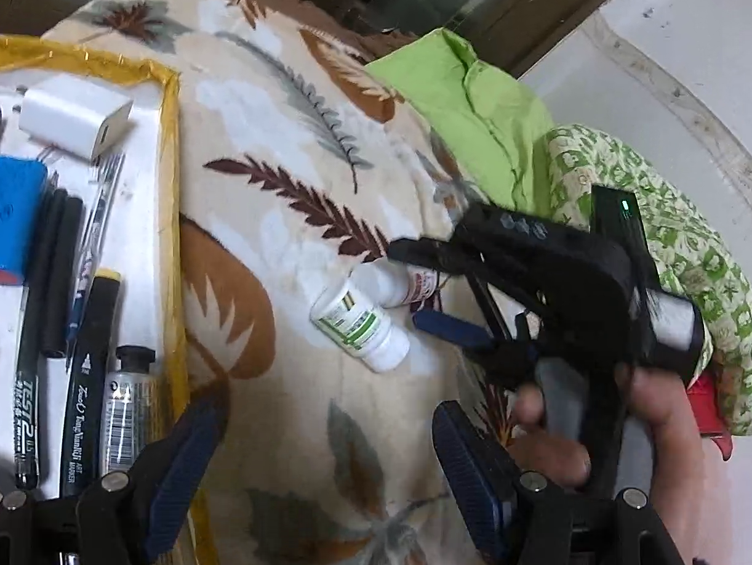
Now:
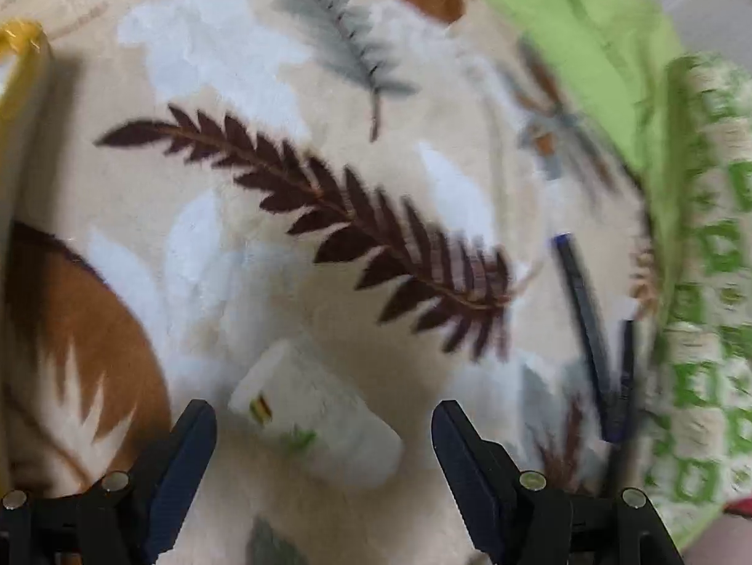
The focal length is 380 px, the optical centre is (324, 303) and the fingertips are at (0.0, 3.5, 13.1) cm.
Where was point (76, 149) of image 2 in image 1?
[191, 165]
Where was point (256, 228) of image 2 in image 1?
[305, 232]
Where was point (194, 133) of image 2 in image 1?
[262, 174]
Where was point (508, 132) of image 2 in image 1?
[427, 193]
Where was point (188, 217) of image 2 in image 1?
[267, 220]
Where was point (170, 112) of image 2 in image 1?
[246, 159]
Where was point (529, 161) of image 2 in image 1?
[441, 211]
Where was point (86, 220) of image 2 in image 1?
[207, 210]
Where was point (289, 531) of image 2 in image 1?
[350, 409]
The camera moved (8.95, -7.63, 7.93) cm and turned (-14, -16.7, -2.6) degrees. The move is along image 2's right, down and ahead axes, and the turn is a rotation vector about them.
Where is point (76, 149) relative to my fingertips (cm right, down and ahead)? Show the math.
Same point in image 1: (191, 165)
Lens distortion: too large to triangulate
Depth: about 12.7 cm
Right of the camera: about -10.6 cm
Down from the camera: about -6.6 cm
Offset = (right, down, depth) - fingertips = (-10.6, -6.6, 12.7) - (0.0, 3.5, 13.1) = (-10.6, -10.1, -0.4) cm
Is that point where the fingertips would close? no
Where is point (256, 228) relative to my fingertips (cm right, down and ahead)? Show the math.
Same point in image 1: (305, 232)
Lens distortion: small
Corrected for the turn = (305, 232) rotated by (14, 16.7, 2.6) degrees = (427, 126)
Disparity in x = 427 - 256 = 171 px
Pixels from centre = 427 - 324 = 103 px
Depth = (focal length * move right - pixels from centre * move ahead) / disparity = (380 * 8.95 - 103 * 7.93) / 171 = (3401 - 816.79) / 171 = 2584.21 / 171 = 15.1 cm
Right of the camera = (x - centre x) * depth / focal length = (256 - 324) * 15.1 / 380 = -2.7 cm
Down from the camera = (y - centre y) * depth / focal length = (228 - 303) * 15.1 / 380 = -3.0 cm
Offset = (right, down, depth) - fingertips = (-2.7, -3.0, 15.1) - (0.0, 3.5, 13.1) = (-2.7, -6.5, 2.0) cm
Is that point where the fingertips would close? no
